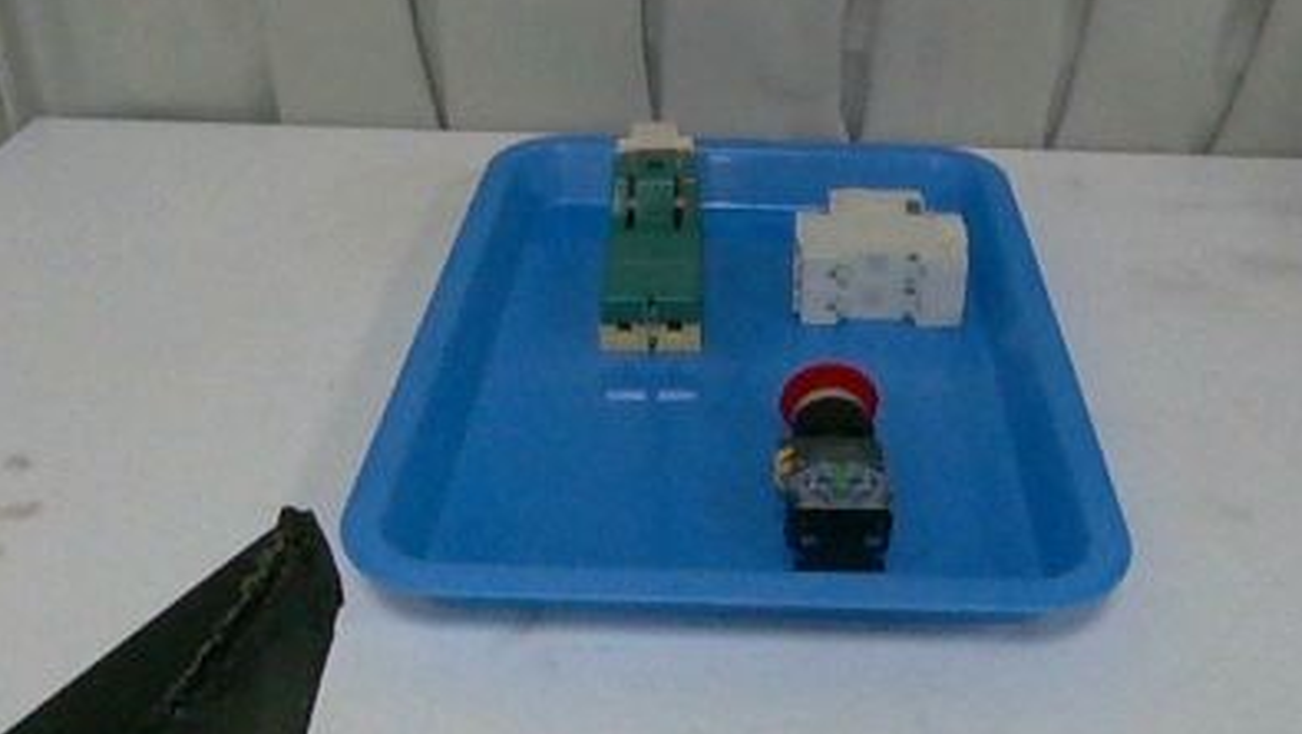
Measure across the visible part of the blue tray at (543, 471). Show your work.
True size ≈ 25.9 cm
Opposite edges: (405, 368), (1076, 386)
Apparent size = √((1076 - 405)² + (386 - 368)²) = 671 px
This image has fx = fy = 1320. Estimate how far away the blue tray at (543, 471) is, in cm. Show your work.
Distance = focal length · true size / apparent size = 1320 · 25.9 / 671 = 51.0 cm
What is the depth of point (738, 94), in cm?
73.3
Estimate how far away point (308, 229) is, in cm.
67.1
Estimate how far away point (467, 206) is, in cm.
69.3
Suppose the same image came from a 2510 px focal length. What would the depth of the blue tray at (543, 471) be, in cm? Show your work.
Distance = focal length · true size / apparent size = 2510 · 25.9 / 671 = 96.9 cm
